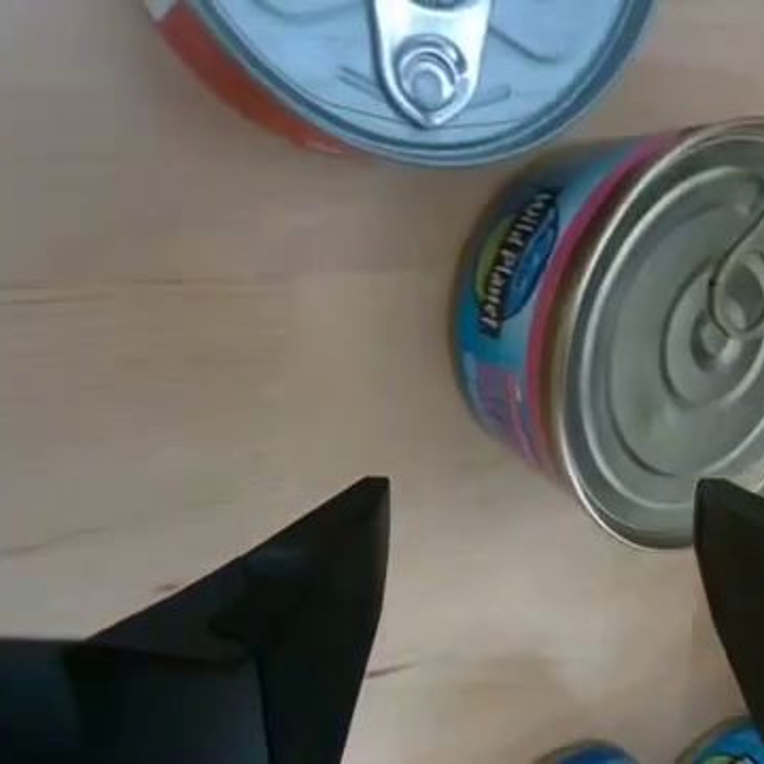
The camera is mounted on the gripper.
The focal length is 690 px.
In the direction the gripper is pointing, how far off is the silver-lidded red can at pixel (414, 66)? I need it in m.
~0.011m.
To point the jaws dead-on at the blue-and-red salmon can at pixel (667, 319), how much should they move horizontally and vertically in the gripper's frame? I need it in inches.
1.0in right, 1.0in up.
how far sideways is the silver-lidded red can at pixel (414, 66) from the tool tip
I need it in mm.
17mm left.
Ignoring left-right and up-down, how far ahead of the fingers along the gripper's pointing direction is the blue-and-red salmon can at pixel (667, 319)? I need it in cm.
~1.9cm.
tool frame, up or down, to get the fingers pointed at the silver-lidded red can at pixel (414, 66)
Up.
